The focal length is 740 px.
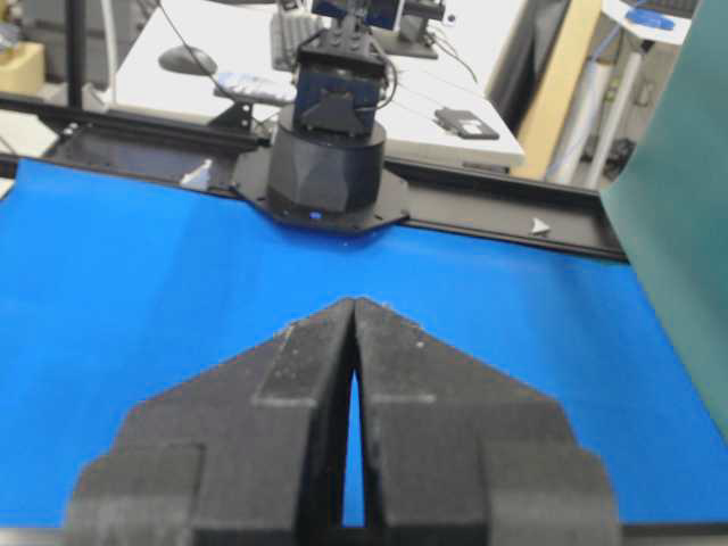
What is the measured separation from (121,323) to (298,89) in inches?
12.10

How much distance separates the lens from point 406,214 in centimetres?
78.5

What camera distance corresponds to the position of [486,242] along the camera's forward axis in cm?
79.6

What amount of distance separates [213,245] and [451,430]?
62.8cm

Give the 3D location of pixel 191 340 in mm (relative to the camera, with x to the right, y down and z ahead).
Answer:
(-130, 45, 573)

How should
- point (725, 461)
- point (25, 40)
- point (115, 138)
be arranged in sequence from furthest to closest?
1. point (25, 40)
2. point (115, 138)
3. point (725, 461)

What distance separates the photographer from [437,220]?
0.81 m

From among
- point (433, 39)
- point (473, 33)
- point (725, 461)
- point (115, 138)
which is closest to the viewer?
point (725, 461)

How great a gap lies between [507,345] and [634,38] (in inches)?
63.95

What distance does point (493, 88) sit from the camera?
189.3cm

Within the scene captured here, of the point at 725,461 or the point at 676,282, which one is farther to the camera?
the point at 676,282

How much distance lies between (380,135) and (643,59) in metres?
1.43

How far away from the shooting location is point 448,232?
31.27 inches

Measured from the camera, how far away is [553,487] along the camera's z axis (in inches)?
3.06

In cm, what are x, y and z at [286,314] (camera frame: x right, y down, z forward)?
(-6.2, 2.7, 62.8)

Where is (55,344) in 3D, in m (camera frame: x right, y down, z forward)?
(-0.221, 0.045, 0.536)

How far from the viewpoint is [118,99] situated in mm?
968

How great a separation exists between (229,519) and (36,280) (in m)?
0.57

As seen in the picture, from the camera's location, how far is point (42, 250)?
62.5cm

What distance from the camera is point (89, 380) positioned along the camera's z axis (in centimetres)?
51.4

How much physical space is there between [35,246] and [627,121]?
2.12 meters

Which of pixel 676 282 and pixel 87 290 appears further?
pixel 676 282

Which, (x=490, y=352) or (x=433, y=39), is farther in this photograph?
(x=433, y=39)
